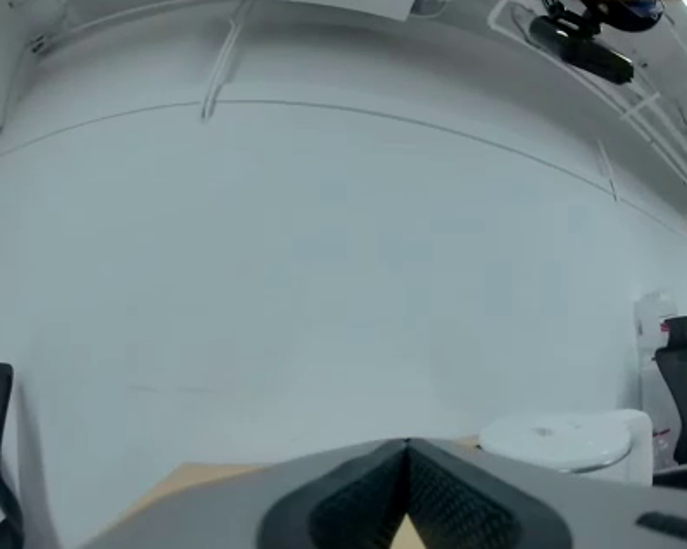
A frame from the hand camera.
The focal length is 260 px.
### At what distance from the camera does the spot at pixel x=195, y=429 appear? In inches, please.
26 in

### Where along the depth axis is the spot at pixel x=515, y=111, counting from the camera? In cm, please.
129 cm

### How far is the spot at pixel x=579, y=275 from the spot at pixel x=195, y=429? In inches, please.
67 in

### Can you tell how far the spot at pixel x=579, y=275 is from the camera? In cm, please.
98 cm

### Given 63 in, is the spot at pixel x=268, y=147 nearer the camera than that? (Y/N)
Y

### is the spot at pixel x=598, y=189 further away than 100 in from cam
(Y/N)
N

